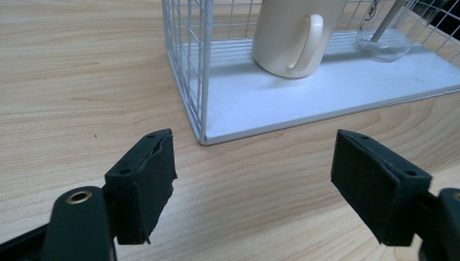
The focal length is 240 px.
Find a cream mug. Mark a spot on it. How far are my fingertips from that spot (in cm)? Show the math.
Where the fingertips would meet: at (250, 146), depth ≈ 11.4 cm
Cream mug: at (296, 22), depth ≈ 22.0 cm
Forward = object depth − fingertip depth = 22.0 − 11.4 = 10.6 cm
Right of the fingertips ≈ 5.3 cm
Down from the fingertips ≈ -10.9 cm
Straight-line distance = √(forward² + right² + down²) = √(10.6² + 5.3² + (-10.9)²) = 16.1 cm
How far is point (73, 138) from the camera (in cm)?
20.2
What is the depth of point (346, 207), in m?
0.195
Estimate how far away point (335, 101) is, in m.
0.257
